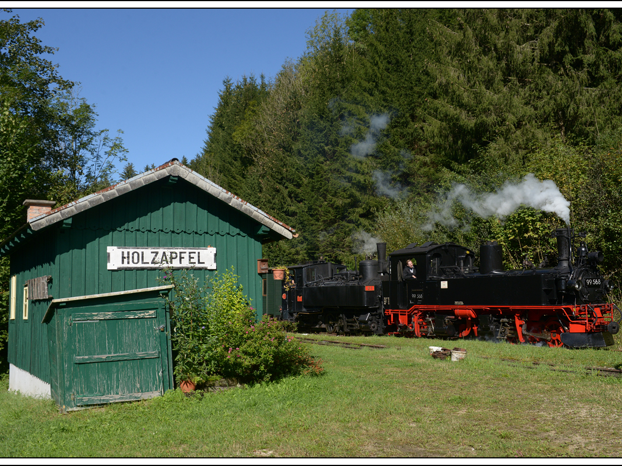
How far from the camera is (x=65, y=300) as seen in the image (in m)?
7.65

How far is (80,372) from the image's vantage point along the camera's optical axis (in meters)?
7.72

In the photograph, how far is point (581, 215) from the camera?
1758 cm

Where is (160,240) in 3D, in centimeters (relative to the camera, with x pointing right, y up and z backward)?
(-257, -13, -929)

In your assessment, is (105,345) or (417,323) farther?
(417,323)

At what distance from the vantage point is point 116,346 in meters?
7.93

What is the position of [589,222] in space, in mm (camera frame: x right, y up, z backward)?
(8933, 328, -17470)

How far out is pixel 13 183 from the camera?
1661 centimetres

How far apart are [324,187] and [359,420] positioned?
27.6 metres

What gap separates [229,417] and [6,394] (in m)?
6.92

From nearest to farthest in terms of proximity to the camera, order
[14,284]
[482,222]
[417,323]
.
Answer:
1. [14,284]
2. [417,323]
3. [482,222]

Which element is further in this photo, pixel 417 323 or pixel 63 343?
pixel 417 323

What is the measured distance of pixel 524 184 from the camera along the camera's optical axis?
63.2 ft

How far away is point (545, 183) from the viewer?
17.7 meters

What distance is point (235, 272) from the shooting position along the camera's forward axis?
9807 mm

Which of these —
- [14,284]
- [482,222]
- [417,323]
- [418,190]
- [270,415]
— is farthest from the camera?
[418,190]

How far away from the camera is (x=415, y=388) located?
29.1 feet

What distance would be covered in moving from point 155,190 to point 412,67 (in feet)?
89.3

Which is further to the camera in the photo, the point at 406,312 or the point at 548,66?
the point at 548,66

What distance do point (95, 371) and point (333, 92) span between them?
3021cm

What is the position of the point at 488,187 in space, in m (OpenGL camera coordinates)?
(7.19, 1.85, -22.00)

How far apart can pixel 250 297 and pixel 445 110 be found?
19.1m

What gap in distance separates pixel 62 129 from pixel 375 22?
74.7 ft
